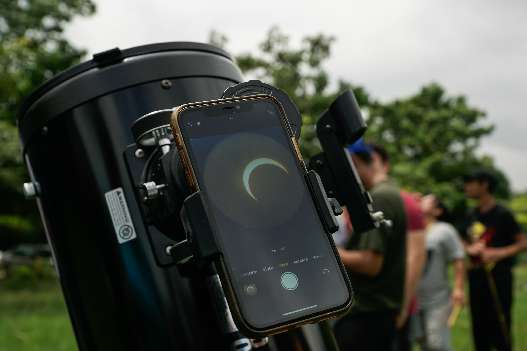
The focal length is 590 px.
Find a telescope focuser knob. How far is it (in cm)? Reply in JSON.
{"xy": [154, 130], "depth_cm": 41.7}
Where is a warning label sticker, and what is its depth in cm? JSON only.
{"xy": [120, 215], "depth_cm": 44.8}
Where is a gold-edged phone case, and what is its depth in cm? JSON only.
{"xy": [221, 262], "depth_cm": 34.9}
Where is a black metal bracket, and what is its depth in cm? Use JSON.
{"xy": [340, 160], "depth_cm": 49.4}
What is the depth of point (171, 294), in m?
0.437
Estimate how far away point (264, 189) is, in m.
0.381
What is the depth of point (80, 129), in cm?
46.2
